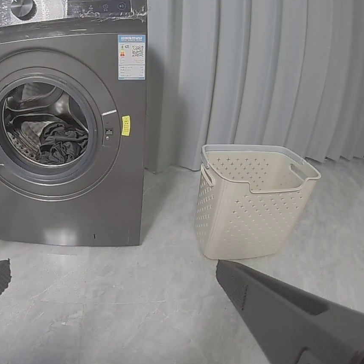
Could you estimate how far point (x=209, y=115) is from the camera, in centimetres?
124.5 cm
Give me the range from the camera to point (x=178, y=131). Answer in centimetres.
125.8 cm
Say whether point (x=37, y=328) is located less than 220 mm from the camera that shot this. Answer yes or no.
no
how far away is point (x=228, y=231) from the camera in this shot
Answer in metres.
0.751 m
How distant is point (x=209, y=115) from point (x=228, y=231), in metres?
0.722 m
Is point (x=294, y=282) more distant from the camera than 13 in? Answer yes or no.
yes
